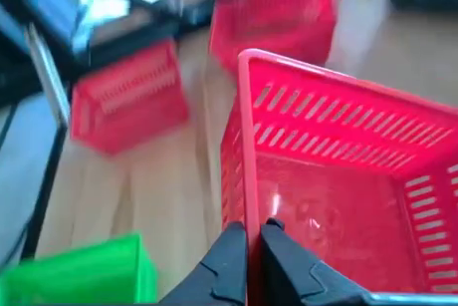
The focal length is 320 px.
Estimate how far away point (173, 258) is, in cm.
32.4
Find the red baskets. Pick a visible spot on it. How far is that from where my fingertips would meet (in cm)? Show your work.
Where the fingertips would meet: pixel (250, 235), depth ≈ 10.9 cm
Red baskets: pixel (128, 95), depth ≈ 46.6 cm
Forward = object depth - fingertip depth = 46.6 - 10.9 = 35.7 cm
Right of the fingertips ≈ -14.1 cm
Down from the fingertips ≈ -14.2 cm
Straight-line distance = √(forward² + right² + down²) = √(35.7² + (-14.1)² + (-14.2)²) = 40.9 cm
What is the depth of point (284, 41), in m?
0.384
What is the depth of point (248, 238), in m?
0.096
